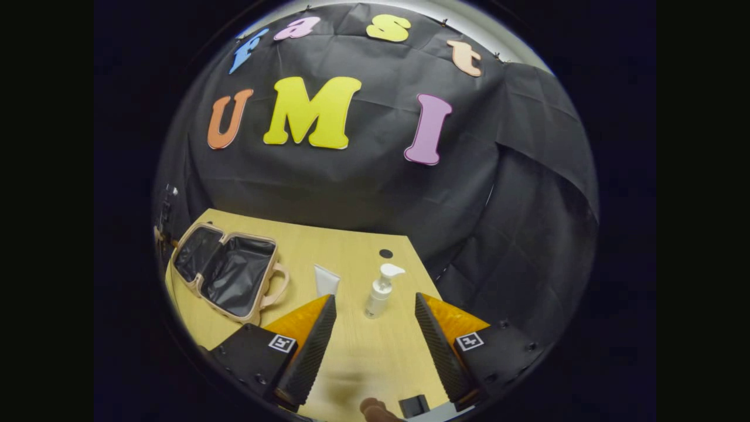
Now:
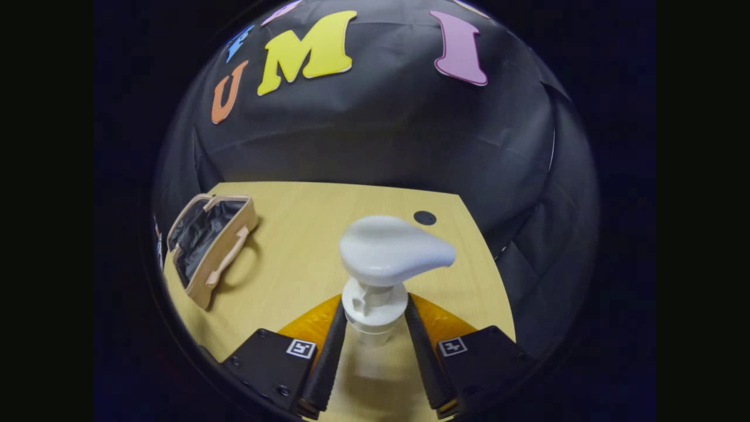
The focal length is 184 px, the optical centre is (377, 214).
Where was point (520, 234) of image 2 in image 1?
[456, 259]
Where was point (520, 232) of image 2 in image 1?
[455, 258]
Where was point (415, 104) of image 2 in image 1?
[385, 178]
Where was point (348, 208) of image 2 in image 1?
[338, 248]
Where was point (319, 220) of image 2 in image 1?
[321, 256]
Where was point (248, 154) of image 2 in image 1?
[249, 196]
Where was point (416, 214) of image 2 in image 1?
[380, 251]
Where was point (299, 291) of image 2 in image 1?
hidden
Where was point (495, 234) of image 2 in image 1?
[434, 261]
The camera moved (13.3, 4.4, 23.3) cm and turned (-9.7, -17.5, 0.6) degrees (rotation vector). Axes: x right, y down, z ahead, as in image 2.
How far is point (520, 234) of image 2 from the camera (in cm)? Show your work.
In image 1: (456, 259)
Lens distortion: too large to triangulate
Depth ≈ 61.0 cm
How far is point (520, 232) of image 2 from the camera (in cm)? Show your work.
In image 1: (455, 258)
Lens distortion: too large to triangulate
Depth ≈ 60.7 cm
